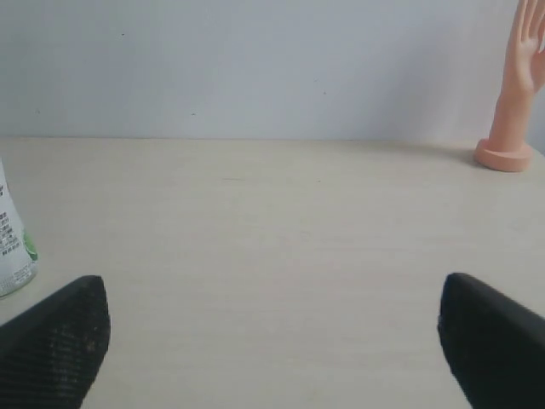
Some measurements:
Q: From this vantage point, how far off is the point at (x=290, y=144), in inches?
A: The camera is 26.9 in from the point at (x=290, y=144).
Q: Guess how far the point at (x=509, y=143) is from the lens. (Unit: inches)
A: Close to 23.2 in.
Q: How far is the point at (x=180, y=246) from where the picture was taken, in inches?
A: 17.7 in from the camera.
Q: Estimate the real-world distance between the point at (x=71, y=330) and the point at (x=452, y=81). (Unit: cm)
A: Roughly 67.8 cm.
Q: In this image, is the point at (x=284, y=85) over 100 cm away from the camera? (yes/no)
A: no
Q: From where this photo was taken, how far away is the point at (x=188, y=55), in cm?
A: About 64.4 cm.
